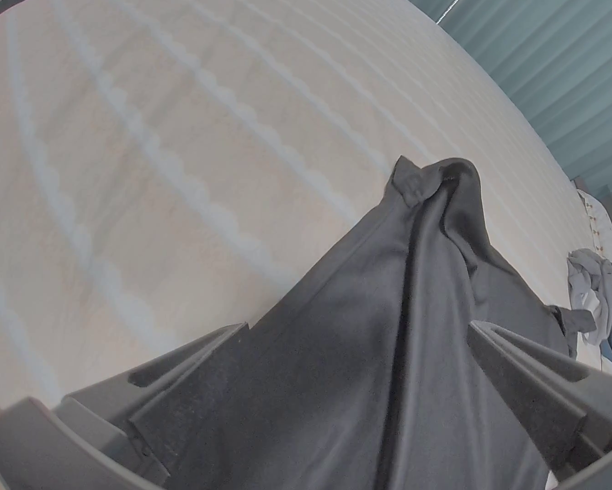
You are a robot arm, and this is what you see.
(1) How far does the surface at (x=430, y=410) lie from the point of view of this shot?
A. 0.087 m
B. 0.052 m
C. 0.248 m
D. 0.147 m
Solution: D
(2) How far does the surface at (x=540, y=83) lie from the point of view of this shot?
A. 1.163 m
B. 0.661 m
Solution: B
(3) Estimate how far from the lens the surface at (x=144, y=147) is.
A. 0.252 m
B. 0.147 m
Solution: B
